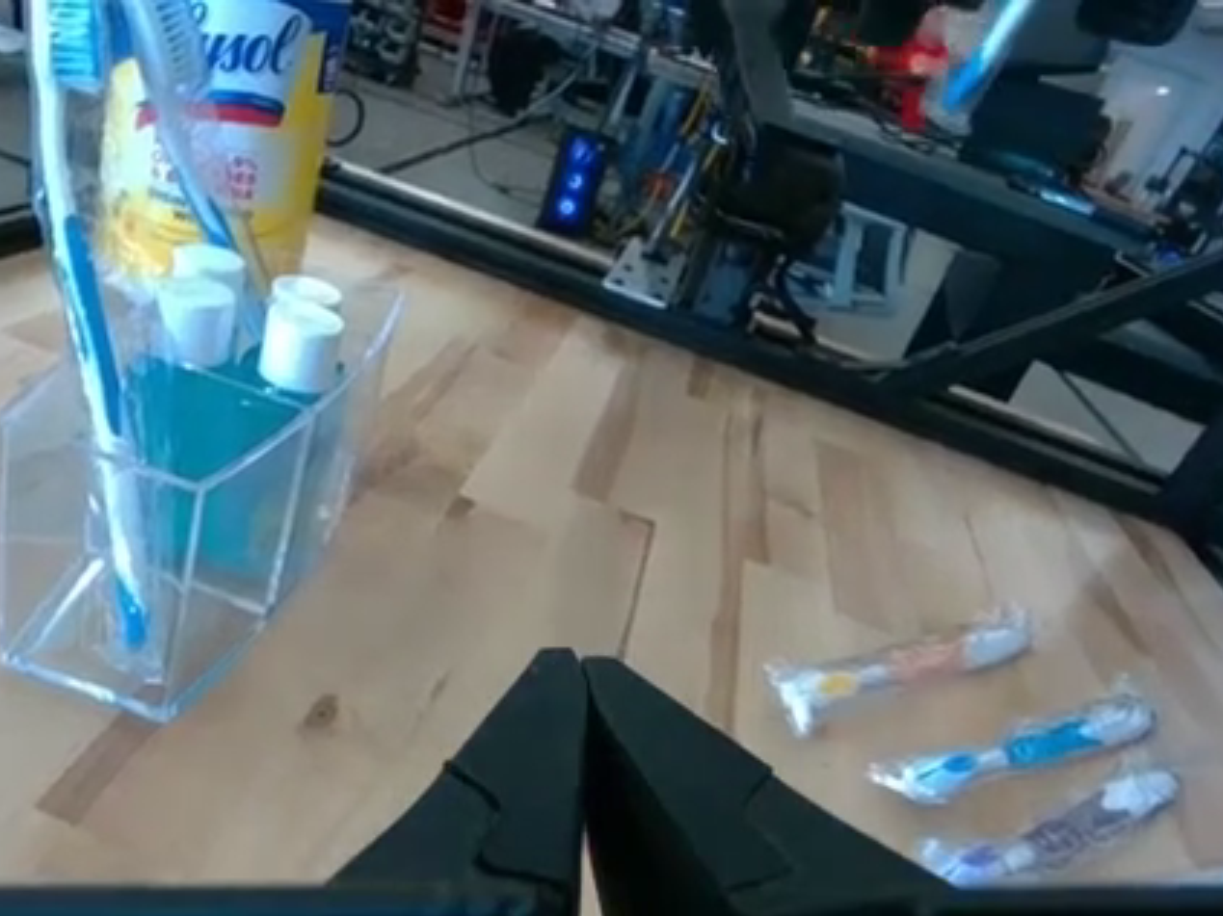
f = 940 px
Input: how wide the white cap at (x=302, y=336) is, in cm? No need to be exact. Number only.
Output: 2
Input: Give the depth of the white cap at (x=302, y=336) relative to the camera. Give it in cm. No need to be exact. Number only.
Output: 27
